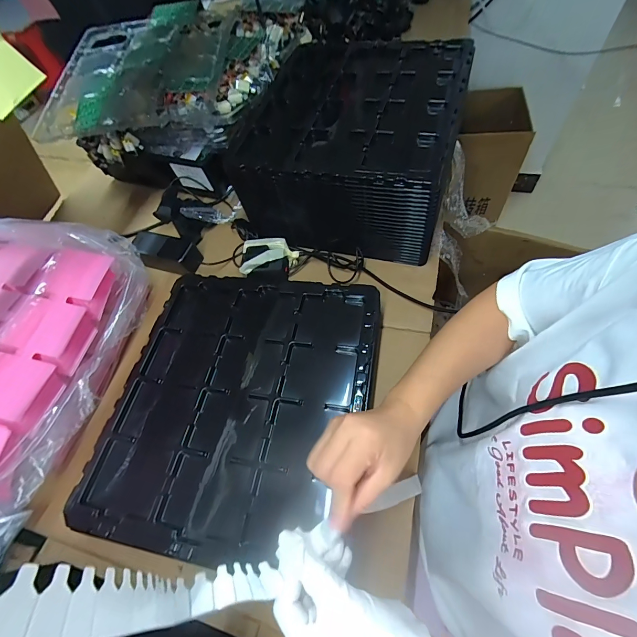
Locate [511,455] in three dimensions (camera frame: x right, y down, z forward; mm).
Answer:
(174, 124, 300)

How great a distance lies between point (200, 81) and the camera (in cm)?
60.0

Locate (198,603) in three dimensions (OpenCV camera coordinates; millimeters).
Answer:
(-104, 247, 288)

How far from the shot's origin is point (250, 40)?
0.710m

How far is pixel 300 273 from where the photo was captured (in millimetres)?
623

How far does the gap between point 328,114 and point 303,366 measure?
0.425 meters

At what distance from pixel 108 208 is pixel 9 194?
173 mm

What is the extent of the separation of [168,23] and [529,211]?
1.566 m

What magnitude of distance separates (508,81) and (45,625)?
1.896m

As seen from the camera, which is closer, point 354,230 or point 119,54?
point 354,230

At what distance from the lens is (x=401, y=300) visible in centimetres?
54.8

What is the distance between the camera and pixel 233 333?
499mm

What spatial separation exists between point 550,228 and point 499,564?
178.7 centimetres

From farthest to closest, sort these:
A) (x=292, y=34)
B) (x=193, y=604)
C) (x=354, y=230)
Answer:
1. (x=292, y=34)
2. (x=354, y=230)
3. (x=193, y=604)

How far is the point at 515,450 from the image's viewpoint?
297mm

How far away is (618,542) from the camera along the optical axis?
8.18 inches

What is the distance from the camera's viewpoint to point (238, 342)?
494mm

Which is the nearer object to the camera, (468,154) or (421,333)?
(421,333)

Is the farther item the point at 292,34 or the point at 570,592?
the point at 292,34

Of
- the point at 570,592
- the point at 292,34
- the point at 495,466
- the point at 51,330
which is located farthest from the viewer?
the point at 292,34

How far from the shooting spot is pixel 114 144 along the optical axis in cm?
65.8

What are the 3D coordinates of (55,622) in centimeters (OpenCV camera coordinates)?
(-11.5, 13.3, 14.6)

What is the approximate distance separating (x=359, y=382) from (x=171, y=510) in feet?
0.879
